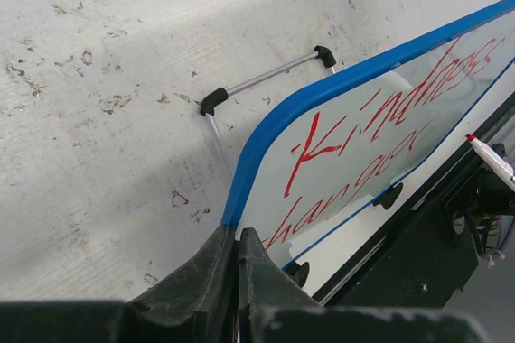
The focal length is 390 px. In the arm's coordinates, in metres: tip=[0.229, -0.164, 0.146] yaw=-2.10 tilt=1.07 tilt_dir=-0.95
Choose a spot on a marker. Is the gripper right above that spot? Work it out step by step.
Marker: at (500, 166)
Going straight down, the gripper lands at: (122, 221)
Gap right in the image ~ 0.211 m
Gap up in the image ~ 0.040 m
Image right, in the arm's axes = (cos(yaw), sin(yaw)) = (cos(-2.10), sin(-2.10)) = (-0.505, -0.863)
Image up, in the arm's axes = (-sin(yaw), cos(yaw)) = (0.863, -0.505)
Move = gap right * image right + gap up * image up = 0.211 * (-0.505, -0.863) + 0.040 * (0.863, -0.505) = (-0.072, -0.202) m
New position = tip + move = (0.229, -0.164) + (-0.072, -0.202) = (0.157, -0.366) m
Length of the move = sqrt((-0.072)**2 + (-0.202)**2) = 0.214 m
Lined up (within 0.02 m)? 0.214 >= 0.02, so no
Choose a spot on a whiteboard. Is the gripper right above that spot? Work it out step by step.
Whiteboard: at (353, 131)
Going straight down, the gripper lands at: (122, 221)
Gap right in the image ~ 0.048 m
Gap up in the image ~ 0.043 m
Image right, in the arm's axes = (cos(yaw), sin(yaw)) = (cos(-2.10), sin(-2.10)) = (-0.505, -0.863)
Image up, in the arm's axes = (-sin(yaw), cos(yaw)) = (0.863, -0.505)
Move = gap right * image right + gap up * image up = 0.048 * (-0.505, -0.863) + 0.043 * (0.863, -0.505) = (0.013, -0.063) m
New position = tip + move = (0.229, -0.164) + (0.013, -0.063) = (0.242, -0.227) m
Length of the move = sqrt(0.013**2 + (-0.063)**2) = 0.064 m
Lined up (within 0.02 m)? 0.064 >= 0.02, so no
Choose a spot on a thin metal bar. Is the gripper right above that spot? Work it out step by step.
Thin metal bar: at (311, 56)
Going straight down, the gripper lands at: (122, 221)
Gap right in the image ~ 0.169 m
Gap up in the image ~ 0.150 m
Image right, in the arm's axes = (cos(yaw), sin(yaw)) = (cos(-2.10), sin(-2.10)) = (-0.505, -0.863)
Image up, in the arm's axes = (-sin(yaw), cos(yaw)) = (0.863, -0.505)
Move = gap right * image right + gap up * image up = 0.169 * (-0.505, -0.863) + 0.150 * (0.863, -0.505) = (0.044, -0.222) m
New position = tip + move = (0.229, -0.164) + (0.044, -0.222) = (0.273, -0.386) m
Length of the move = sqrt(0.044**2 + (-0.222)**2) = 0.226 m
Lined up (within 0.02 m)? 0.226 >= 0.02, so no
